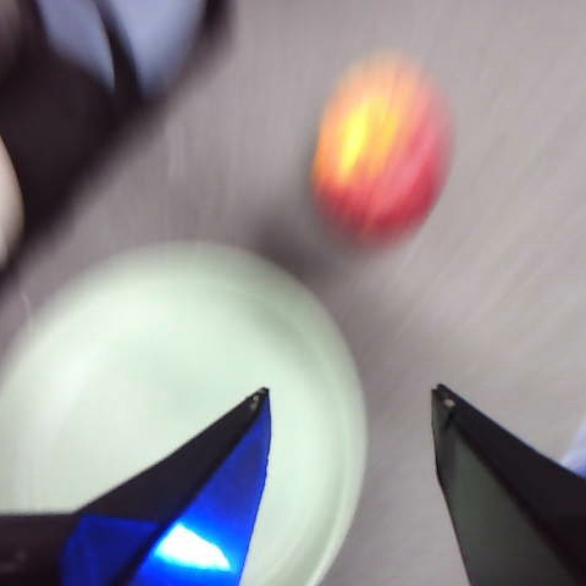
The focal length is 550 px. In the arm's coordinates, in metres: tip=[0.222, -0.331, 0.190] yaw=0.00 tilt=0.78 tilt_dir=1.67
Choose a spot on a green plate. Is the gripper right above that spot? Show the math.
Green plate: pixel (167, 335)
Going straight down, the gripper lands at: (386, 481)
Gap right in the picture: about -0.126 m
Gap up in the picture: about 0.082 m
Picture right, in the arm's axes = (cos(yaw), sin(yaw)) = (cos(0.00), sin(0.00)) = (1.000, 0.000)
Picture up, in the arm's axes = (-sin(yaw), cos(yaw)) = (0.000, 1.000)
Move = gap right * picture right + gap up * picture up = -0.126 * (1.000, 0.000) + 0.082 * (0.000, 1.000) = (-0.126, 0.082) m
Target = tip + move = (0.222, -0.331) + (-0.126, 0.082) = (0.096, -0.249) m
Length of the move = sqrt((-0.126)^2 + 0.082^2) = 0.150 m
Lined up (within 0.02 m)? 0.150 >= 0.02, so no
